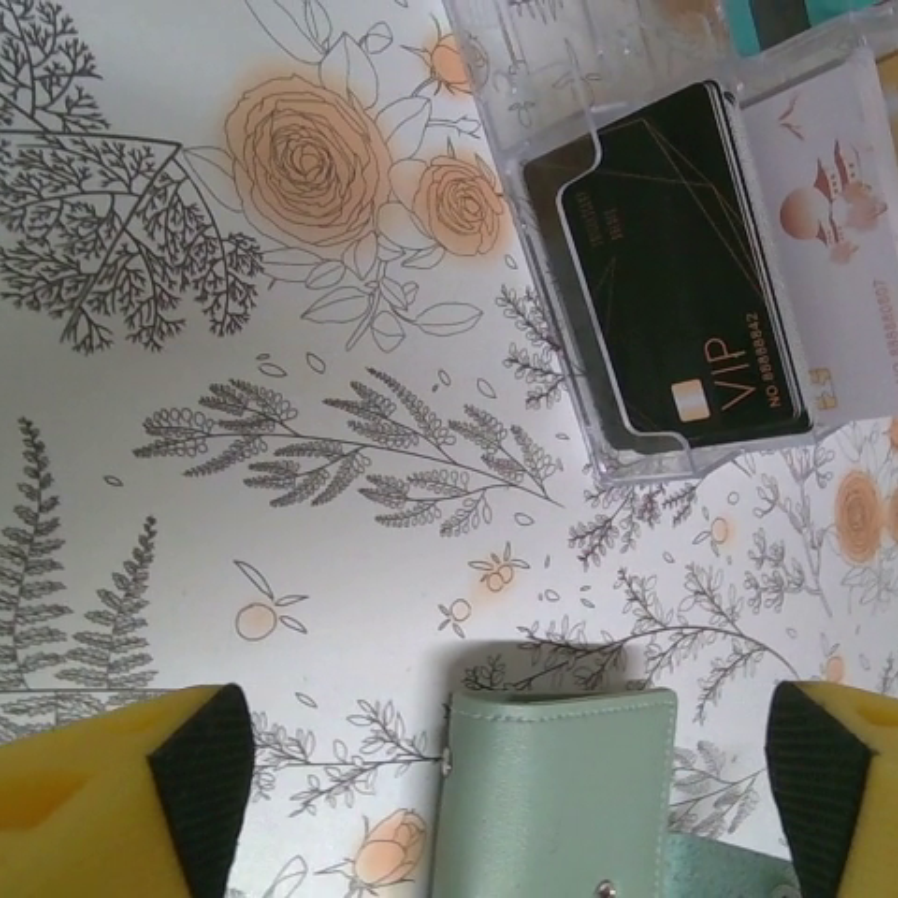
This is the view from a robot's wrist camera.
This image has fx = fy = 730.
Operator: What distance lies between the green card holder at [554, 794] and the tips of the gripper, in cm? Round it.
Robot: 10 centimetres.
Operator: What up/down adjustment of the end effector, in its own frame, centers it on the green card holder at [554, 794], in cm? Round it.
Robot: Down: 8 centimetres.
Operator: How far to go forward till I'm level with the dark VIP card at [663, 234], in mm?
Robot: 121 millimetres.
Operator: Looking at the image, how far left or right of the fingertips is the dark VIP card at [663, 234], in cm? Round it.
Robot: Right: 4 centimetres.
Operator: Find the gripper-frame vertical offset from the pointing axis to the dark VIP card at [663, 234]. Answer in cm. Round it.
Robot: Up: 4 centimetres.
